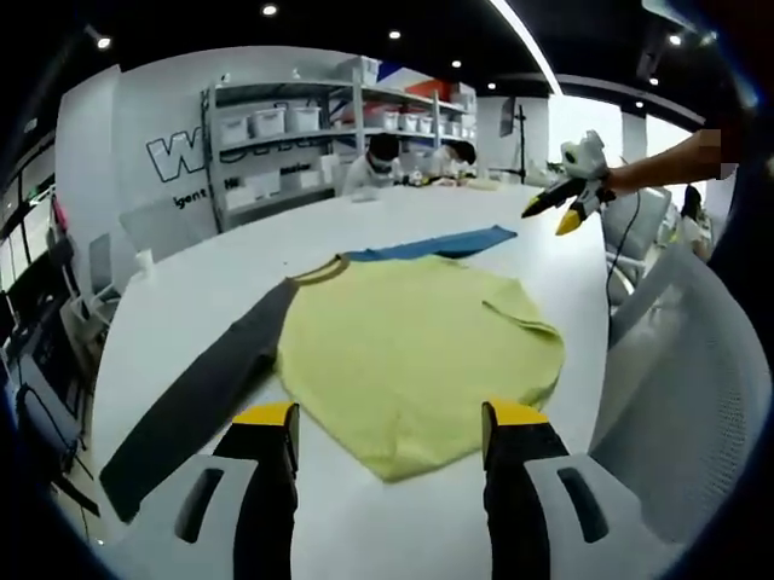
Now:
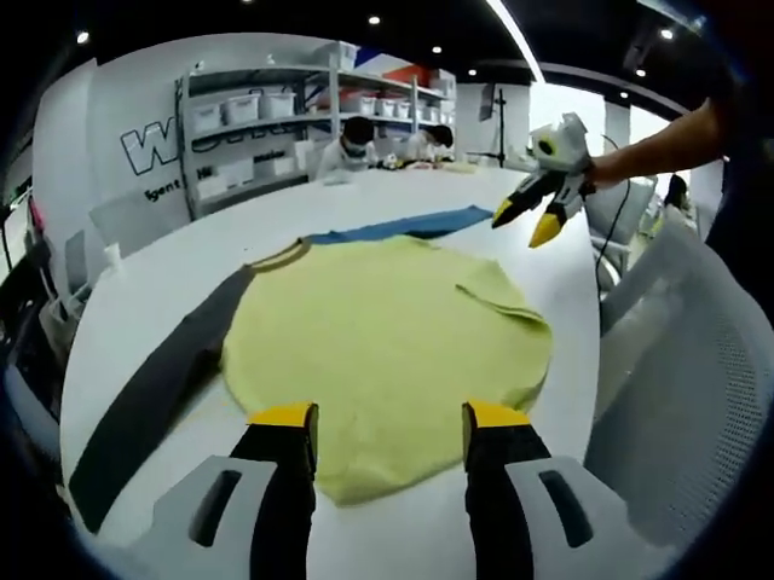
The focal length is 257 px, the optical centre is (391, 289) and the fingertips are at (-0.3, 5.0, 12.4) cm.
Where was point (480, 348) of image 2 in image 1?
[502, 356]
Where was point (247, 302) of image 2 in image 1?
[293, 313]
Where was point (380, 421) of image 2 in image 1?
[417, 414]
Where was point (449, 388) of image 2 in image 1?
[475, 388]
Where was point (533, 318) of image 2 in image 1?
[549, 330]
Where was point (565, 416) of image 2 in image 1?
[573, 412]
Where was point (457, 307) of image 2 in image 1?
[483, 321]
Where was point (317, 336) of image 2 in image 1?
[362, 344]
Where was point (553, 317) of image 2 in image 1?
[566, 329]
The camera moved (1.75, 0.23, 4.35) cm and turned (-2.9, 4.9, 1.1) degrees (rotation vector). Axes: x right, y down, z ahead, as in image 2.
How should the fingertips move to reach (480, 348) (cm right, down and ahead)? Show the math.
Match in image 1: (502, 356)
Lens distortion: small
Corrected for the turn = (502, 356) rotated by (2.9, -4.9, -1.1) degrees = (477, 339)
Shift in y = 339 - 348 = -9 px, too small to triangulate
Depth ≈ 22.8 cm
Right of the camera ≈ 8.4 cm
Down from the camera ≈ 5.6 cm
From the fingertips = (right, down, depth) - fingertips = (8.4, 5.6, 22.8) - (-0.3, 5.0, 12.4) = (8.7, 0.6, 10.4) cm
Between the fingers? no
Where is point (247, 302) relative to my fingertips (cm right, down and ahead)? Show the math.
Match in image 1: (293, 313)
Lens distortion: too large to triangulate
Depth ≈ 29.6 cm
Right of the camera ≈ -18.7 cm
Down from the camera ≈ 1.8 cm
From the fingertips = (right, down, depth) - fingertips = (-18.7, 1.8, 29.6) - (-0.3, 5.0, 12.4) = (-18.4, -3.2, 17.2) cm
Between the fingers? no
